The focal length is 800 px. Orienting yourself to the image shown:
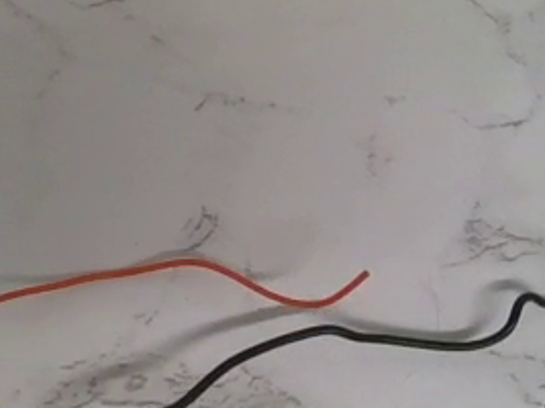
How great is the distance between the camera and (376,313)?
232 mm

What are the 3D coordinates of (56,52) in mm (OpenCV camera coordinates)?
(-60, -42, 219)

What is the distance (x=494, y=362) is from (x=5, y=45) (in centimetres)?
16.8

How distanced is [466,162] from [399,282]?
0.147ft

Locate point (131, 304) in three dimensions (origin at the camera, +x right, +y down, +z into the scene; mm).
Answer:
(-38, 27, 213)

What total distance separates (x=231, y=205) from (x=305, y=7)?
6.6 cm

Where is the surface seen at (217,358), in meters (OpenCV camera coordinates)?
(-0.015, 0.042, 0.217)

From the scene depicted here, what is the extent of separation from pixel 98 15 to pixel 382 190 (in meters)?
0.10

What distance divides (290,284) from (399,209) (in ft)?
0.14

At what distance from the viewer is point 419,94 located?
248 mm

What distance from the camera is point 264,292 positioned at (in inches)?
8.80

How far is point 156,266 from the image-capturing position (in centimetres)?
21.6

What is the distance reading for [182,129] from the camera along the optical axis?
0.739ft

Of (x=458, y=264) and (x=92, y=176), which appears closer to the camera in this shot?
(x=92, y=176)

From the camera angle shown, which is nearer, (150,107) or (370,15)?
(150,107)

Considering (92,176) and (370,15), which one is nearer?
(92,176)

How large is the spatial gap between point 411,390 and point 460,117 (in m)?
0.09

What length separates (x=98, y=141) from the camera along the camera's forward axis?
21.8cm

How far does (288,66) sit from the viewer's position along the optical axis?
0.779 feet

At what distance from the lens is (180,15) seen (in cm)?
23.1

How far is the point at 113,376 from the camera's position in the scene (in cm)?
20.8
